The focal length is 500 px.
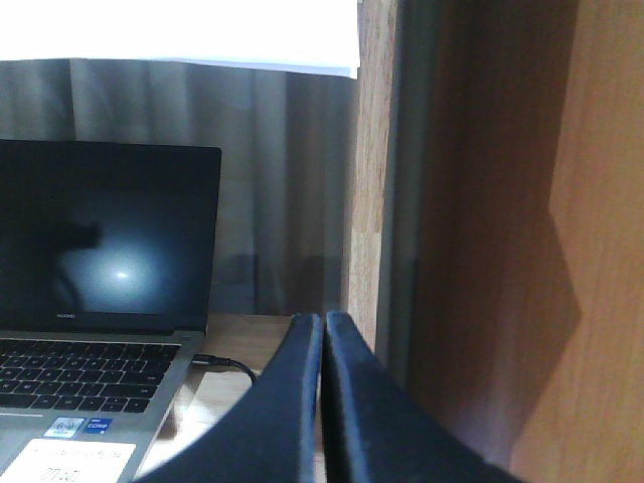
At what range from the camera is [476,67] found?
1.788 ft

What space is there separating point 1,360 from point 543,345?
1.641ft

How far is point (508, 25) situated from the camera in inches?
18.58

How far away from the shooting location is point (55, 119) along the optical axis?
0.644 metres

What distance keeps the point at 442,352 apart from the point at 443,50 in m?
0.377

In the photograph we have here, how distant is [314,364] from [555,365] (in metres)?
0.378

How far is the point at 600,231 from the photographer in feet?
1.182

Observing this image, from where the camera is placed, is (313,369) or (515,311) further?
(515,311)

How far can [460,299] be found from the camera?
23.08 inches

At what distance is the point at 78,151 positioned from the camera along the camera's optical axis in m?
0.579

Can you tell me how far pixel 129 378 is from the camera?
0.458 metres

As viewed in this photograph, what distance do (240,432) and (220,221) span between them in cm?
60.9

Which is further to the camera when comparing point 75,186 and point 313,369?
point 75,186

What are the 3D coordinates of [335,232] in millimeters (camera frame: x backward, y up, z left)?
(-704, -9, -20)

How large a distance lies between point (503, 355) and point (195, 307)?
1.056 ft

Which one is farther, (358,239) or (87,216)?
(87,216)

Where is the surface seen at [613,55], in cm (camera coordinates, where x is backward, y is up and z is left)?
(-34.2, 11.7, -20.0)

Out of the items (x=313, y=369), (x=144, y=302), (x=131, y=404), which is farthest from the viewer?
(x=144, y=302)

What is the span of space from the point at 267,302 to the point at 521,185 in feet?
1.292

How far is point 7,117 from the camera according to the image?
64.3cm

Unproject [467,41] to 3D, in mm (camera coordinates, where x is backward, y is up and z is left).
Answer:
(-556, 207, -163)

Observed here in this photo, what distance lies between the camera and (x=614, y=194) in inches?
13.59

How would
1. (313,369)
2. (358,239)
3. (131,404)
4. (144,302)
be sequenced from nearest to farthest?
(313,369)
(358,239)
(131,404)
(144,302)
